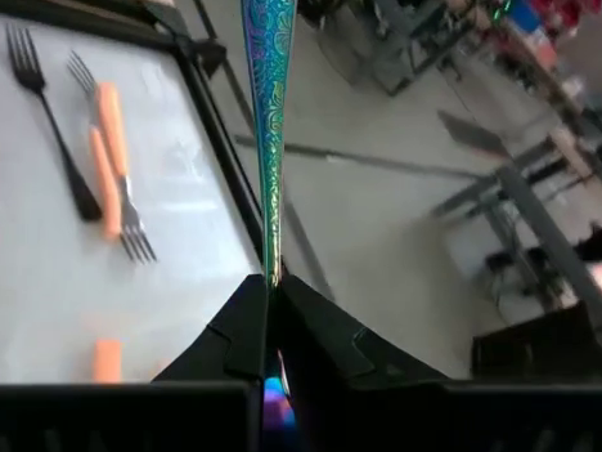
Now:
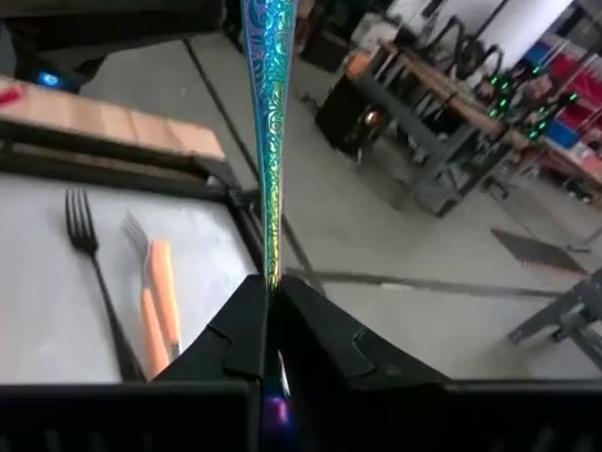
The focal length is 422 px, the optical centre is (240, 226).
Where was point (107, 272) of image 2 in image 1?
[56, 109]
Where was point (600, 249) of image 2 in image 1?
[529, 137]
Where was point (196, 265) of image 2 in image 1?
[142, 111]
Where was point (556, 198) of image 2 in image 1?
[504, 86]
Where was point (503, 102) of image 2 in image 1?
out of view
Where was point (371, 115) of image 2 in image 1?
out of view
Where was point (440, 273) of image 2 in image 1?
[383, 151]
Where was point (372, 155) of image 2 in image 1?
[335, 24]
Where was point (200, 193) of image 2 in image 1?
[145, 40]
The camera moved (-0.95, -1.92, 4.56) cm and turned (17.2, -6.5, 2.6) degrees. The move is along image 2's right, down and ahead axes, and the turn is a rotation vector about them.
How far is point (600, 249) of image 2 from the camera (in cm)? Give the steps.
In image 1: (529, 137)
Lens distortion: small
Without the rotation = (529, 137) rotated by (-17.2, 6.5, -2.6) degrees = (596, 248)
Disparity in x = 596 − 600 = -4 px, too small to triangulate
Depth by eye ≈ 456.1 cm
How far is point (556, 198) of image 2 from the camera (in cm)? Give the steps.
In image 1: (504, 86)
Lens distortion: small
Without the rotation = (504, 86) rotated by (-17.2, 6.5, -2.6) degrees = (554, 199)
Disparity in x = 554 − 556 = -2 px, too small to triangulate
Depth by eye ≈ 509.8 cm
